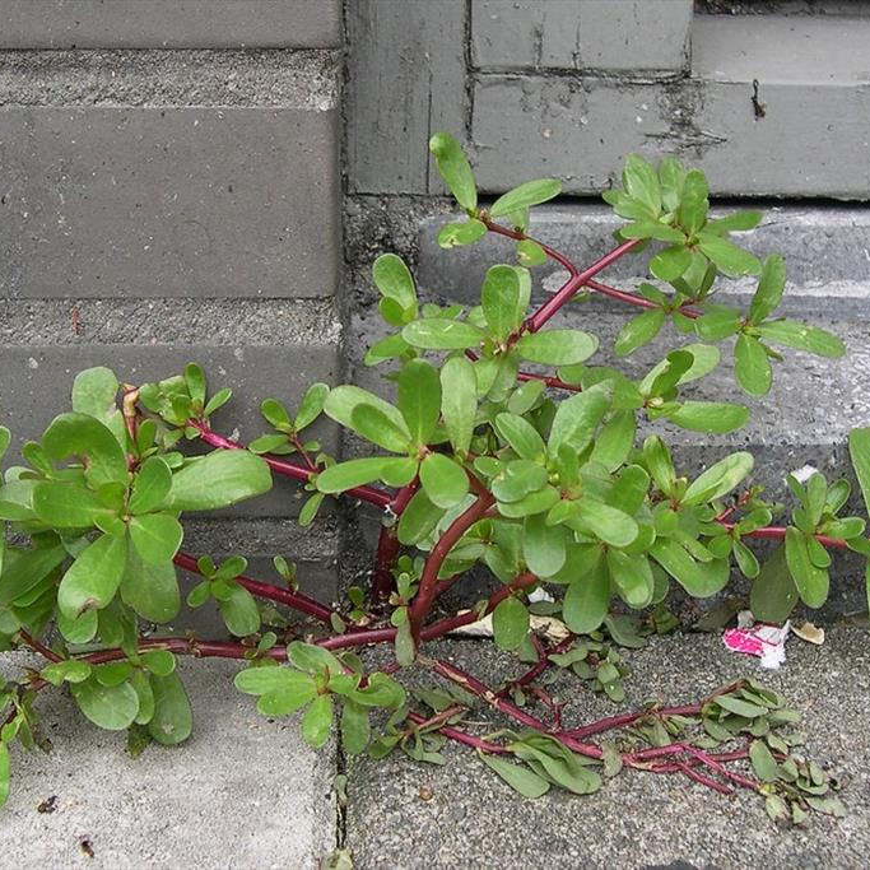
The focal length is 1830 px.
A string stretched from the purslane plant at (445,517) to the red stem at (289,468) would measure 5.6cm.
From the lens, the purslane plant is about 46.3cm away.
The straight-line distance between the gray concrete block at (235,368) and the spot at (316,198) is 5.3cm.
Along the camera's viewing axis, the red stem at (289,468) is 49.8cm out.
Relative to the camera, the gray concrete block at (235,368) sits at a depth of 51.0cm.
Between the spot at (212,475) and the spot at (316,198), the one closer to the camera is the spot at (212,475).
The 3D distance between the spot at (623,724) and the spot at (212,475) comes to 13.8cm.
